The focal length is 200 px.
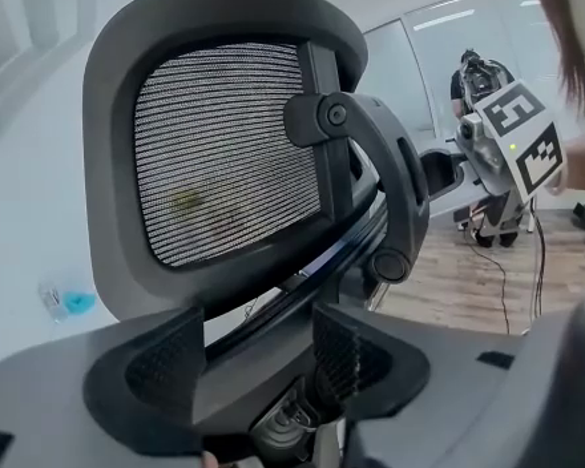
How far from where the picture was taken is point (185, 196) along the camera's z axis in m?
0.090

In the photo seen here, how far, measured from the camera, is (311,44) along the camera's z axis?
94 millimetres

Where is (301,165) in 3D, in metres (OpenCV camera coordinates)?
(0.006, -0.041, 0.117)

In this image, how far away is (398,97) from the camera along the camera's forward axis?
2071mm

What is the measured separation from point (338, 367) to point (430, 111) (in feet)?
9.468

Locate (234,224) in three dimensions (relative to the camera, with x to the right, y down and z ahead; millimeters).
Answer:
(-31, -5, 104)

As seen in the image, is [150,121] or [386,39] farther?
[386,39]

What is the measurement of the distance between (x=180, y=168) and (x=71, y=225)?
1016mm

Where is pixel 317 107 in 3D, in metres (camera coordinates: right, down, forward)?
(0.017, -0.073, 0.104)

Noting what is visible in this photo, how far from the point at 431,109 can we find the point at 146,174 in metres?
2.909

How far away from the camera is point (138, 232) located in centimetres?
7.7

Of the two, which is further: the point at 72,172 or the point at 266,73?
the point at 72,172

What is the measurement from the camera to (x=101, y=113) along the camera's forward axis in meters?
0.055

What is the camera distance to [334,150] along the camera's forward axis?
0.395 ft

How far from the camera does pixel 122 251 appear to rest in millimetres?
74

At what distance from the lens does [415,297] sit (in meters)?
1.460

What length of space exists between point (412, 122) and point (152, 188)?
2913 millimetres

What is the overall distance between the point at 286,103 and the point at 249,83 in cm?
2.5

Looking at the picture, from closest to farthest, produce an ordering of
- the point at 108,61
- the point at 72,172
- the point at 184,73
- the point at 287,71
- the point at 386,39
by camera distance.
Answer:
the point at 108,61 < the point at 184,73 < the point at 287,71 < the point at 72,172 < the point at 386,39

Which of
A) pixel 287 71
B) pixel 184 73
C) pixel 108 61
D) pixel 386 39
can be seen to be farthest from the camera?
pixel 386 39

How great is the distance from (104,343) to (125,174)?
0.233 feet

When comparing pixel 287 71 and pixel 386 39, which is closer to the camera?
pixel 287 71

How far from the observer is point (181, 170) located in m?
0.086
